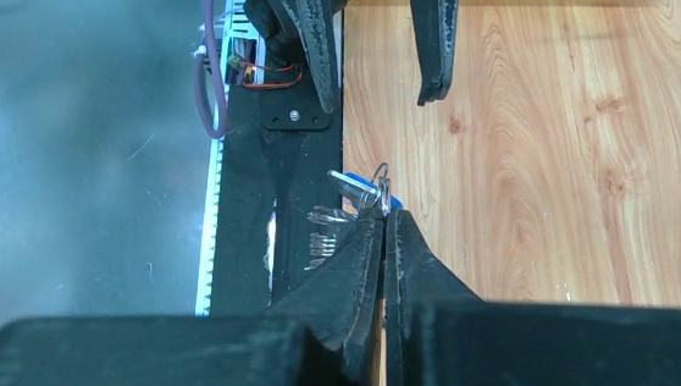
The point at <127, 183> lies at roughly 53.1cm from the camera.
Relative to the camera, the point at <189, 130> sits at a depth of 54.4cm.
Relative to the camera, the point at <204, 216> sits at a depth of 51.7cm.
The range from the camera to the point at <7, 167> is 54.4cm.
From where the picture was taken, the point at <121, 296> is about 50.0cm away.
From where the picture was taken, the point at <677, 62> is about 54.0cm away.
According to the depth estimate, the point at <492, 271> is 48.9cm from the camera.
